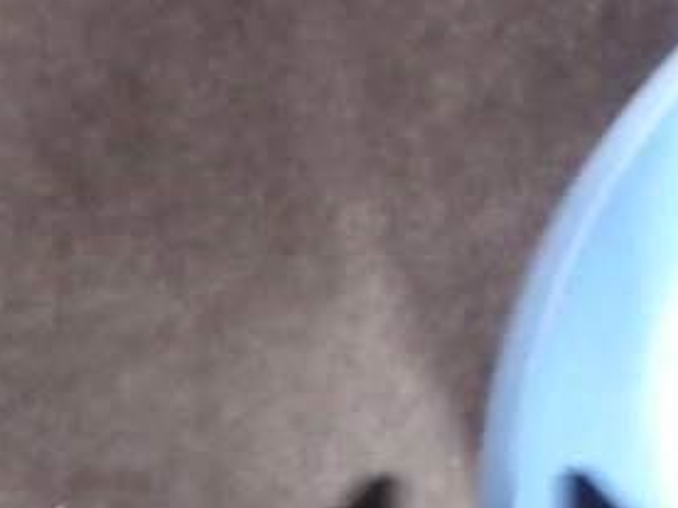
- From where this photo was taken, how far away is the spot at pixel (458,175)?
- ~15.9cm
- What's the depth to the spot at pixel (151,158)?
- ~15.7cm
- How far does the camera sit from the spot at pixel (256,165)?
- ~15.7cm
